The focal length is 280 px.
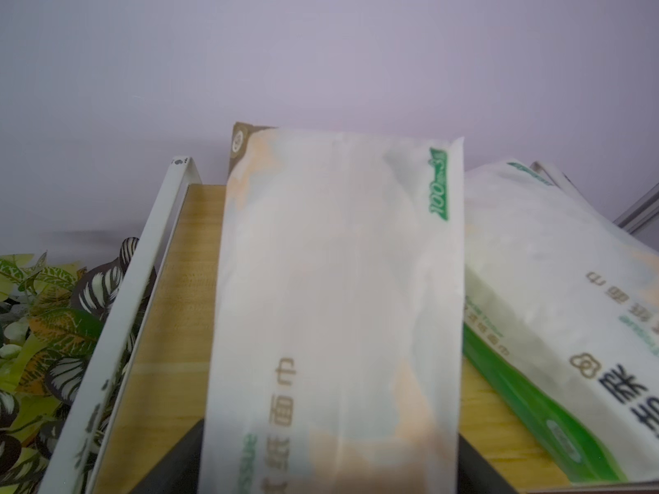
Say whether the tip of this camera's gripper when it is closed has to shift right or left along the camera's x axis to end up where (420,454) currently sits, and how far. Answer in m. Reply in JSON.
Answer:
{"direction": "right", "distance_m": 0.026}

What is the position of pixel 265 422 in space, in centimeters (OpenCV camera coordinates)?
(-1.5, 3.8, 6.1)

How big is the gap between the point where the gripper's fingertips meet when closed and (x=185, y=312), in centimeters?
9.3

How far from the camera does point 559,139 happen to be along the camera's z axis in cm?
42.1

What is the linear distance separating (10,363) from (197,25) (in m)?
0.353

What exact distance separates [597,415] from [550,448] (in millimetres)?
32

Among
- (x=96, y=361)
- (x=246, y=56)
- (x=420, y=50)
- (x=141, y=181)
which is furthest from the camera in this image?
(x=141, y=181)

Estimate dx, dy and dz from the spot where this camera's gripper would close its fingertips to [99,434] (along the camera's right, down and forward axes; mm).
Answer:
(-89, 14, 11)

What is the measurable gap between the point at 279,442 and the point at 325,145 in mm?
76

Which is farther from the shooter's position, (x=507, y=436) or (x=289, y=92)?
(x=289, y=92)

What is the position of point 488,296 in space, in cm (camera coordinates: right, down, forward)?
(6.8, 2.0, 12.2)

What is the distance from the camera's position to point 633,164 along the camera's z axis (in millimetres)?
481

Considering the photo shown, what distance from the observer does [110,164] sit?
1.114ft

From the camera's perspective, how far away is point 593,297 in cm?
11.3

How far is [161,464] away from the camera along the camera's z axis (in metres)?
0.064

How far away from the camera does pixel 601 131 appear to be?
1.399 ft

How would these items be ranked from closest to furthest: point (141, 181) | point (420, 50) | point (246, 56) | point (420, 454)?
point (420, 454) < point (246, 56) < point (420, 50) < point (141, 181)

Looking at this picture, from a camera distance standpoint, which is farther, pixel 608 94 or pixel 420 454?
pixel 608 94

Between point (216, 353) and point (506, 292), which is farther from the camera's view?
point (506, 292)

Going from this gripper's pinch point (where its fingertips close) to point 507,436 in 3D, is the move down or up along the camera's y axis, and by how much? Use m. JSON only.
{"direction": "down", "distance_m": 0.022}

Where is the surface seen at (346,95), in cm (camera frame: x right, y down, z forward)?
(1.9, -16.2, 33.2)

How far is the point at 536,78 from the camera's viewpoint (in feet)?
1.175

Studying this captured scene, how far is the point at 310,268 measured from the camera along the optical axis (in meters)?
0.074

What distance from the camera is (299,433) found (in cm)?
6.1

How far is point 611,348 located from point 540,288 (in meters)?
0.027

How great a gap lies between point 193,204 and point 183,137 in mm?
182

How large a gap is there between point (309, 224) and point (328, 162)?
0.020 metres
